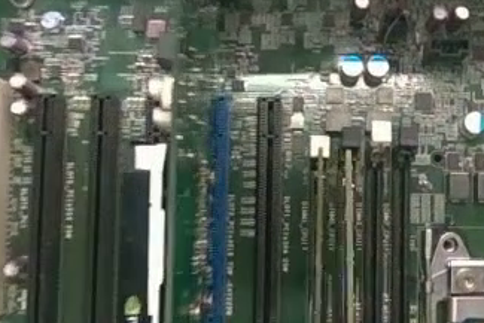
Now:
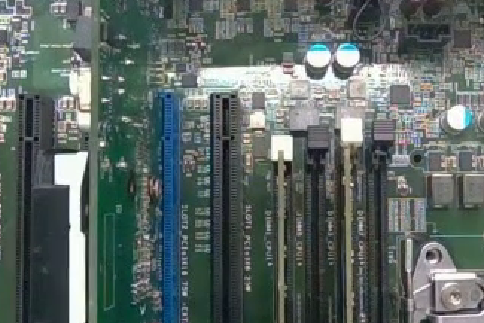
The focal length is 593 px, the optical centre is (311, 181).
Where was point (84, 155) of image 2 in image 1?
[163, 146]
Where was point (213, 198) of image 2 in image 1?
[258, 189]
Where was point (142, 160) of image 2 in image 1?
[202, 152]
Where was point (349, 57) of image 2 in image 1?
[379, 67]
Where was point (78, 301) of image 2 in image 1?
[156, 266]
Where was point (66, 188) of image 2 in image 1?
[147, 172]
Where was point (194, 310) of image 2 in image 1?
[238, 286]
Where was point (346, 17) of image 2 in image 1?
[377, 32]
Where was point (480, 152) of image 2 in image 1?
out of view
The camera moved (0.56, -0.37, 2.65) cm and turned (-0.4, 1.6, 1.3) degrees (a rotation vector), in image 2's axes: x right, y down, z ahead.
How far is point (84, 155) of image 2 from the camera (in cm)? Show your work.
Match in image 1: (163, 146)
Lens distortion: small
Without the rotation = (163, 146) rotated by (0.4, -1.6, -1.3) degrees = (144, 145)
Disparity in x = 144 - 84 = 60 px
Pixels from centre = 144 - 311 = -167 px
Depth = (focal length * move right - pixels from centre * move ahead) / disparity = (593 * 0.56 - (-167) * 2.65) / 60 = (332.08 - (-442.55)) / 60 = 774.63 / 60 = 12.9 cm
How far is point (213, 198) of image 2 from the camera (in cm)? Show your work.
Match in image 1: (258, 189)
Lens distortion: small
Without the rotation = (258, 189) rotated by (0.4, -1.6, -1.3) degrees = (241, 186)
Disparity in x = 241 - 213 = 28 px
Pixels from centre = 241 - 311 = -70 px
Depth = (focal length * move right - pixels from centre * move ahead) / disparity = (593 * 0.56 - (-70) * 2.65) / 28 = (332.08 - (-185.5)) / 28 = 517.58 / 28 = 18.5 cm
